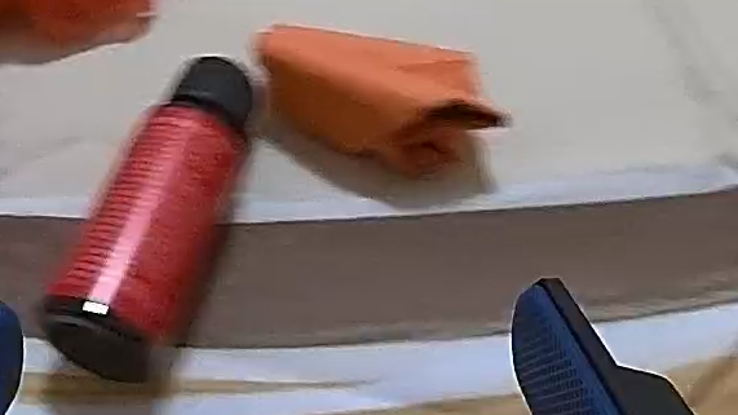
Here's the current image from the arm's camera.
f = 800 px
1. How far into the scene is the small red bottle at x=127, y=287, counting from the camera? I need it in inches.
The depth is 5.1 inches.
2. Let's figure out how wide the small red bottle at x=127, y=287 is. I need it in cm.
2.3 centimeters, roughly.
